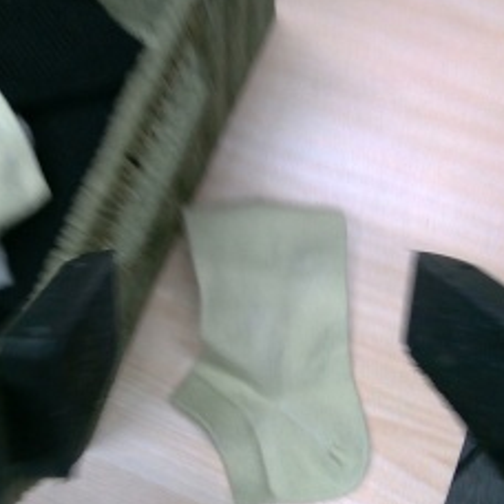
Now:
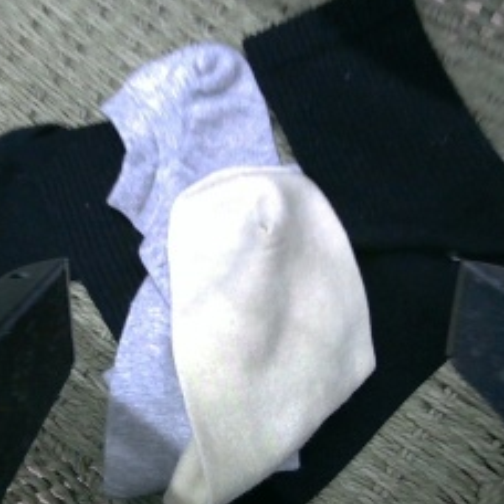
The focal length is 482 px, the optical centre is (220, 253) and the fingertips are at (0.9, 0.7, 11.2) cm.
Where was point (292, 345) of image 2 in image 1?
out of view
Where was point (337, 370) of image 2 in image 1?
[2, 188]
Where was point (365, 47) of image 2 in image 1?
out of view
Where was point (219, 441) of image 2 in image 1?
out of view
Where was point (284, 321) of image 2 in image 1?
out of view
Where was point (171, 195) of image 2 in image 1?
out of view
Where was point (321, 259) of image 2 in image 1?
out of view
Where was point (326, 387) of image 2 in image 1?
out of view
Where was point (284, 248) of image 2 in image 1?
out of view
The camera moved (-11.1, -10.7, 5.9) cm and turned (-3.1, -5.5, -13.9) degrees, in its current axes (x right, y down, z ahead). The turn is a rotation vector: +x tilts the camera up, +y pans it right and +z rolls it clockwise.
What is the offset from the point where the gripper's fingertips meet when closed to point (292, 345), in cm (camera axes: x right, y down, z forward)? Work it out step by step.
Same point in image 1: out of view, so can't triangulate
Depth by eye ~ 16.8 cm
Right of the camera = (x - centre x) * depth / focal length = (292 - 220) * 16.8 / 482 = 2.5 cm
Down from the camera = (y - centre y) * depth / focal length = (345 - 253) * 16.8 / 482 = 3.2 cm
Offset = (right, down, depth) - fingertips = (2.5, 3.2, 16.8) - (0.9, 0.7, 11.2) = (1.6, 2.5, 5.6) cm
Between the fingers? no
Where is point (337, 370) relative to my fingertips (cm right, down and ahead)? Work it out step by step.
Same point in image 1: (2, 188)
Lens distortion: small
Corrected for the turn = (2, 188) rotated by (3.1, 5.5, 13.9) degrees = (77, 120)
Shift in x = 77 - 337 = -260 px
Pixels from centre = 77 - 220 = -143 px
Depth = (focal length * move right - pixels from centre * move ahead) / shift = (482 * (-11.1) - (-143) * 5.9) / (-260) = (-5350.2 - (-843.7)) / (-260) = -4506.5 / (-260) = 17.3 cm
Right of the camera = (x - centre x) * depth / focal length = (337 - 220) * 17.3 / 482 = 4.2 cm
Down from the camera = (y - centre y) * depth / focal length = (370 - 253) * 17.3 / 482 = 4.2 cm
Offset = (right, down, depth) - fingertips = (4.2, 4.2, 17.3) - (0.9, 0.7, 11.2) = (3.3, 3.5, 6.1) cm
Between the fingers? no
